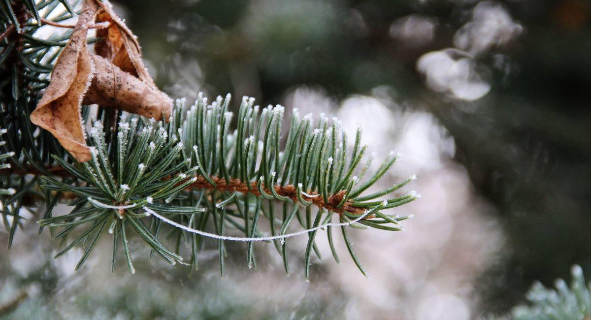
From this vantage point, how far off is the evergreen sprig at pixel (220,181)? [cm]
The evergreen sprig at pixel (220,181) sits 12.4 cm from the camera.

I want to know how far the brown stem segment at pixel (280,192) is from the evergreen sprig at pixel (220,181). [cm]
The 3D distance between the brown stem segment at pixel (280,192) and the evergreen sprig at pixel (220,181) comes to 1.8 cm.

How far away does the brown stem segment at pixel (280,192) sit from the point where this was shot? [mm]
Relative to the camera, the brown stem segment at pixel (280,192) sits at a depth of 122 mm.

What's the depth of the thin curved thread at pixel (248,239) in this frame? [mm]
The depth of the thin curved thread at pixel (248,239) is 107 mm.

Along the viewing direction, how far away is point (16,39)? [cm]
Looking through the camera, point (16,39) is about 11.5 cm away.

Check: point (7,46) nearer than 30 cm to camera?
yes

